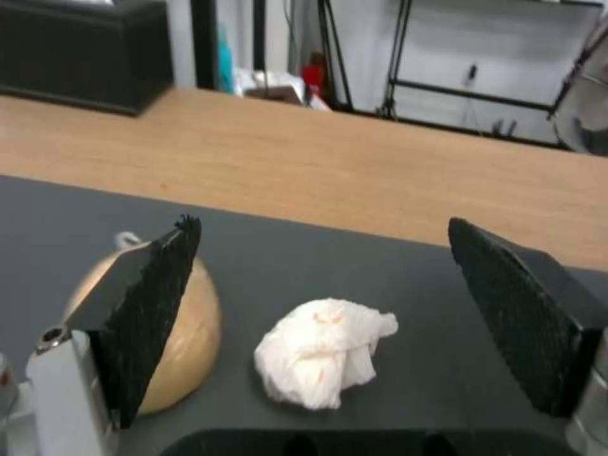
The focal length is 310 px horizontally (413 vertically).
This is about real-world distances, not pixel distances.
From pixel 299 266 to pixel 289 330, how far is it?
8.2 centimetres

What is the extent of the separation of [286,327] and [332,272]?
85mm

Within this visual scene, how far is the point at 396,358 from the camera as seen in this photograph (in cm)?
20.8

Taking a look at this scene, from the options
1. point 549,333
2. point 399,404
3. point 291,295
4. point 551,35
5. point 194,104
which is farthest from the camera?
point 551,35

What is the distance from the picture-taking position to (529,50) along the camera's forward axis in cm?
233.6

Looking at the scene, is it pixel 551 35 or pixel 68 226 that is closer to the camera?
pixel 68 226

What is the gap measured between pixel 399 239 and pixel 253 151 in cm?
19.3

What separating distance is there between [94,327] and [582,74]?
6.377 ft

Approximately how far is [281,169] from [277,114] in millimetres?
122

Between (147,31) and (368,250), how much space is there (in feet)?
1.20

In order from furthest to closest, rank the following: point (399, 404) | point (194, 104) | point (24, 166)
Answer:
point (194, 104) → point (24, 166) → point (399, 404)

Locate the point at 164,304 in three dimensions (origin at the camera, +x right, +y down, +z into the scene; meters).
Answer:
(-0.046, 0.020, 0.101)

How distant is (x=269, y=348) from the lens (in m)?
0.18

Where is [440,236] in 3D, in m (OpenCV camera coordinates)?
(0.141, 0.009, 0.319)

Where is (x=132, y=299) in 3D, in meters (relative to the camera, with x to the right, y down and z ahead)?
(-0.047, 0.015, 0.084)

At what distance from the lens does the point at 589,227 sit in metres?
0.37

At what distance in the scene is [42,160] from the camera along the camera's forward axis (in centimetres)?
31.9

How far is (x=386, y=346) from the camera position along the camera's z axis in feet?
0.70

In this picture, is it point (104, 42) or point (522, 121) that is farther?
point (522, 121)

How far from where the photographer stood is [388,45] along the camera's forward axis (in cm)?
247.2

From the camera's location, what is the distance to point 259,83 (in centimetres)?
95.0

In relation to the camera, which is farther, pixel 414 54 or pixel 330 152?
pixel 414 54

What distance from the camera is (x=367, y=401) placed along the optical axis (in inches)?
7.34
